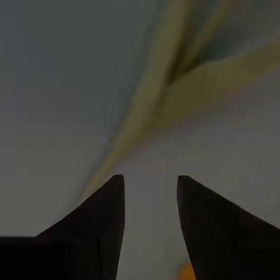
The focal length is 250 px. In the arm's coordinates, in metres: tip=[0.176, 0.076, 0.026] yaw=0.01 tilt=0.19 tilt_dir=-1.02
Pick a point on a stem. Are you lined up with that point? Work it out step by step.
Stem: pixel (142, 116)
Going straight down, the gripper lands at: (141, 141)
Offset right in the image ≈ 0.000 m
Offset up in the image ≈ 0.015 m
Image right, in the arm's axes = (cos(yaw), sin(yaw)) = (cos(0.01), sin(0.01)) = (1.000, 0.010)
Image up, in the arm's axes = (-sin(yaw), cos(yaw)) = (-0.010, 1.000)
Move = offset right * image right + offset up * image up = 0.000 * (1.000, 0.010) + 0.015 * (-0.010, 1.000) = (0.000, 0.015) m
New position = tip + move = (0.176, 0.076) + (0.000, 0.015) = (0.176, 0.091) m
Distance to move = sqrt(0.000^2 + 0.015^2) = 0.015 m
Lined up (within 0.02 m)? 0.015 < 0.02, so yes
